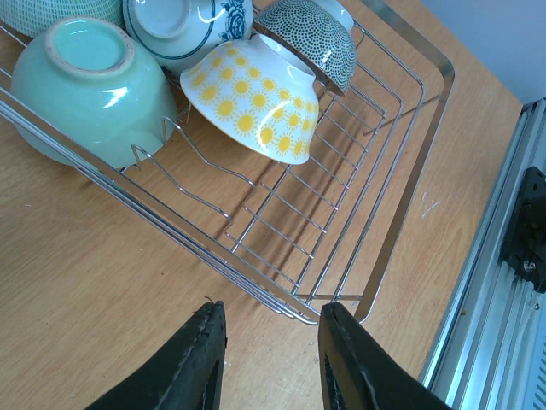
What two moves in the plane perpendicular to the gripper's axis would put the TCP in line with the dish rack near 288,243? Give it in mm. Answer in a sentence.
In gripper coordinates, pointing the fingers straight at the dish rack near 288,243 calls for a shift of 14 mm to the right and 106 mm down.
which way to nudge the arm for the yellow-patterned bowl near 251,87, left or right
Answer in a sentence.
In the photo, the yellow-patterned bowl near 251,87 is found to the left of the gripper.
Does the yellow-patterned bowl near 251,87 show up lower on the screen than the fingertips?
No.
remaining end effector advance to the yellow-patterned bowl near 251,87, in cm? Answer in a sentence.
The yellow-patterned bowl near 251,87 lies ahead of the gripper tips, along the gripper axis, by 16.2 cm.
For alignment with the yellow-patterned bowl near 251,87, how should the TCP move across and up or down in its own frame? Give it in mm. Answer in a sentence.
To line the gripper up with the yellow-patterned bowl near 251,87 in its own frame, it should move 16 mm to the left and 44 mm up.
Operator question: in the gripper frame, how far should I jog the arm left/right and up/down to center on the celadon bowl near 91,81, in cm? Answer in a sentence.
The sideways and vertical offset from the gripper's axis to the celadon bowl near 91,81 is 12.1 cm to the left and 4.8 cm up.
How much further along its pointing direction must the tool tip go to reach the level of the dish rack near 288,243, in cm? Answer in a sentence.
The remaining forward travel before the fingers are even with the dish rack near 288,243 is 20.6 cm.
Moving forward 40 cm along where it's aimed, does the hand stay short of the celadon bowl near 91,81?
No.
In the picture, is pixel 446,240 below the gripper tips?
No.
